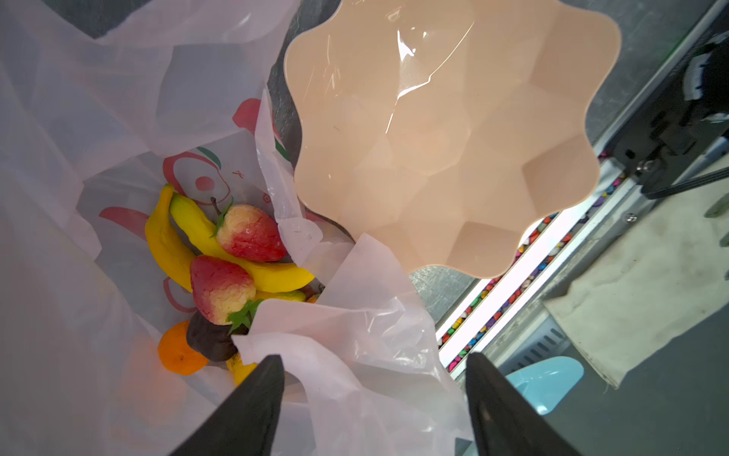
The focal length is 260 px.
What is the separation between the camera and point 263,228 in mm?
270

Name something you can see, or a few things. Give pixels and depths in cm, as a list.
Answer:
- fruits [217, 252]: 27.7 cm

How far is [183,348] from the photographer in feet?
1.000

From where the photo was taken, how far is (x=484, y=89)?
0.238 metres

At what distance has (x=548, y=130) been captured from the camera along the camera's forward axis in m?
0.218

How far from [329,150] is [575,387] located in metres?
0.379

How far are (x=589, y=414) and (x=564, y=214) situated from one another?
0.768 ft

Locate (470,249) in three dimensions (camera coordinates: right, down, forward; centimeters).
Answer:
(9.5, 2.1, 23.6)

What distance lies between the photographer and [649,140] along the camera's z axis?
0.243 meters

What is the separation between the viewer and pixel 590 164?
0.647 feet

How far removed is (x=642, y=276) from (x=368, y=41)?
35.1 centimetres

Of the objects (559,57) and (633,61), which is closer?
(559,57)

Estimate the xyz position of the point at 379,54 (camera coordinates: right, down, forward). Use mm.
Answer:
(10, -143, 229)

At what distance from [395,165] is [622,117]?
0.224 m

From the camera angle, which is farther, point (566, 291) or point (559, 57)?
point (566, 291)

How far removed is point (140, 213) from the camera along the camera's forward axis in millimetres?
306

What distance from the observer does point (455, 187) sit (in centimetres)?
25.9

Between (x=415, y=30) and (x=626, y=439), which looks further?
(x=626, y=439)
